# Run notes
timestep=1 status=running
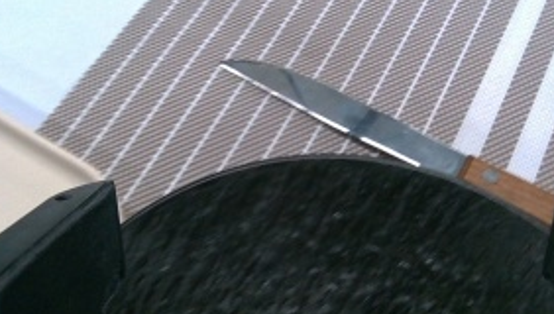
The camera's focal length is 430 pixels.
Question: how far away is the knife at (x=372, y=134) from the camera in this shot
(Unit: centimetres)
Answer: Approximately 17.1 cm

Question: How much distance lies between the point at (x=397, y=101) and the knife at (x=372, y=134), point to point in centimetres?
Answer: Approximately 2.0 cm

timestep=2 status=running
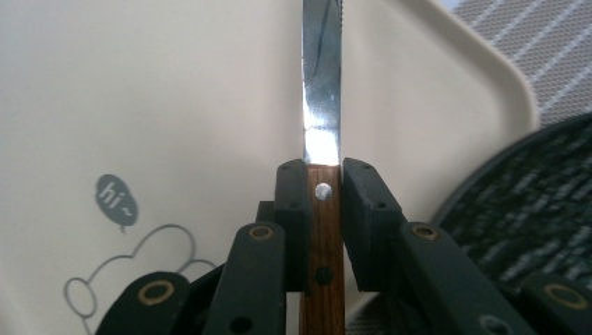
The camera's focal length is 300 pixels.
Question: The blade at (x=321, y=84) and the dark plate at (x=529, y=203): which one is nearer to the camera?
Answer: The blade

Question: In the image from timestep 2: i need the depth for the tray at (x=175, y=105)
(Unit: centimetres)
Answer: Approximately 16.1 cm

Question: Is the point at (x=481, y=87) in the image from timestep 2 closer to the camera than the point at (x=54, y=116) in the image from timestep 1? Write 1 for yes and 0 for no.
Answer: 1

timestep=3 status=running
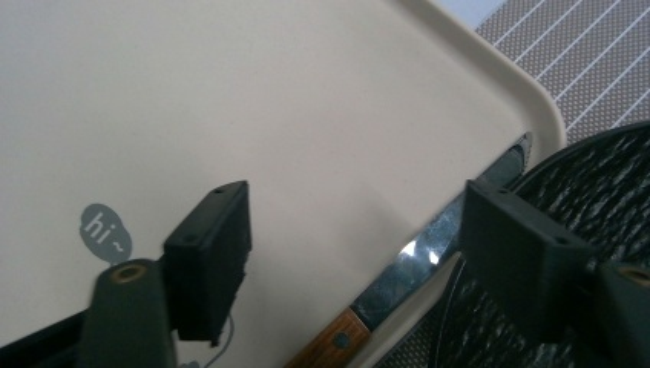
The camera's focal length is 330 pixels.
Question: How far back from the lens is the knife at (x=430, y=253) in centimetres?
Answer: Approximately 13.6 cm

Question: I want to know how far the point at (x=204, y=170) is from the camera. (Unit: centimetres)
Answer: Approximately 15.2 cm

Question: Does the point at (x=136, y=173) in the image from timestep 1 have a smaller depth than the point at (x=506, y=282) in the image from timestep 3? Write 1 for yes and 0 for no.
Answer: 0

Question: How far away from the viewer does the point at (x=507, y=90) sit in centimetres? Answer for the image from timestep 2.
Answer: Approximately 13.3 cm

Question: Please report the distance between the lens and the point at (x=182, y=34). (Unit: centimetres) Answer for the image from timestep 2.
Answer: Approximately 16.7 cm

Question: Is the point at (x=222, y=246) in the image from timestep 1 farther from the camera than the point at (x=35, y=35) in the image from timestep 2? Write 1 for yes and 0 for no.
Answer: 0

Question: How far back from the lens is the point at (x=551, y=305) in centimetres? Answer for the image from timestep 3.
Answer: Approximately 6.7 cm

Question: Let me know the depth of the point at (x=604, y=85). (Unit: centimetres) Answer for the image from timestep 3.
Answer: Approximately 15.2 cm

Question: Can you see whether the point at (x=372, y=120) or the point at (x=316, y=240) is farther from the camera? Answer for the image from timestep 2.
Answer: The point at (x=372, y=120)

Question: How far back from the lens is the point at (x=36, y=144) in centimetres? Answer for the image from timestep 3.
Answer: Approximately 16.0 cm

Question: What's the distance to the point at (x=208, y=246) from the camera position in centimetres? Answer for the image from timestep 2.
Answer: Approximately 14.8 cm

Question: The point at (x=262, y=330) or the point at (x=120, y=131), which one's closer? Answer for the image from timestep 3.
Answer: The point at (x=262, y=330)

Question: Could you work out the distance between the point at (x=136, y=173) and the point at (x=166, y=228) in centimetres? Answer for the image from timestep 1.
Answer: Approximately 4.1 cm

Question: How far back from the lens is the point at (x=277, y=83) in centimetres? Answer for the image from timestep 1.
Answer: Approximately 18.2 cm

